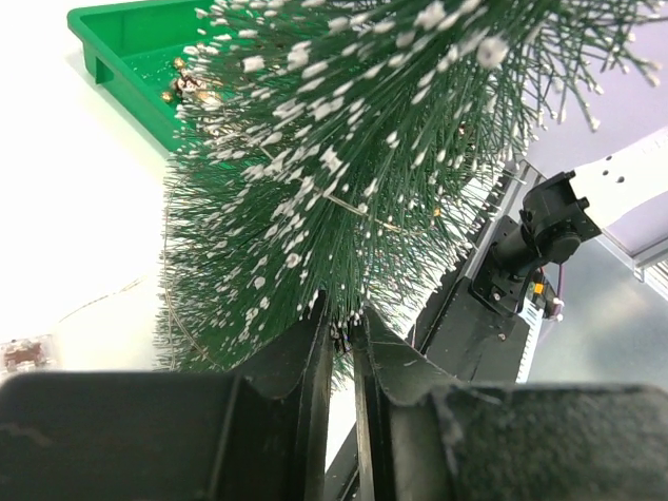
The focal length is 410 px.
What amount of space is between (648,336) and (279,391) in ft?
2.677

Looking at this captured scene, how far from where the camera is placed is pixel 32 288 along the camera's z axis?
0.322m

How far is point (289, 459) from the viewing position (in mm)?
61

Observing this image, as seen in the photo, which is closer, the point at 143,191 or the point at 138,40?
the point at 143,191

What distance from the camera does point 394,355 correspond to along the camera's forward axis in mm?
87

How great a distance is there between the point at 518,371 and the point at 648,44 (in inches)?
21.30

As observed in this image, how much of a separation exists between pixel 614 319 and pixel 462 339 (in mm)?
348

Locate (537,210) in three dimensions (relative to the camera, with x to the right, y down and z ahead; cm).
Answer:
(25.1, -4.9, 50.2)

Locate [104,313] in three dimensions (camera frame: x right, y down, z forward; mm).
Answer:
(-187, 52, 335)

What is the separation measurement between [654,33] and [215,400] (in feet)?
2.712

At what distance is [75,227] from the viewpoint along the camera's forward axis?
0.362 metres

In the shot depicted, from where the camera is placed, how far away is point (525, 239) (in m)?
0.539

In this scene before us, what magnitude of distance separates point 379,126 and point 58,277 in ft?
1.104

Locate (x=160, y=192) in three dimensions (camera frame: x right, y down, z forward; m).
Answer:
(-0.176, -0.059, 0.418)

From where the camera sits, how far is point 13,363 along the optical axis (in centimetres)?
28.2

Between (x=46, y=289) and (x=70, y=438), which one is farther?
(x=46, y=289)

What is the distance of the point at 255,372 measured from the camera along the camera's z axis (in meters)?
0.078

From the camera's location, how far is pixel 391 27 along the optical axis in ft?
0.280

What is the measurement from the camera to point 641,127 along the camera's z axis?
2.226ft

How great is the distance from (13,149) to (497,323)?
558 mm

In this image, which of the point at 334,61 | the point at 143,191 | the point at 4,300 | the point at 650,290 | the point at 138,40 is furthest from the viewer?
the point at 650,290

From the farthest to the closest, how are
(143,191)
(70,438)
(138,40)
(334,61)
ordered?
1. (138,40)
2. (143,191)
3. (334,61)
4. (70,438)

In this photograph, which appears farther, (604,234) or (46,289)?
(604,234)
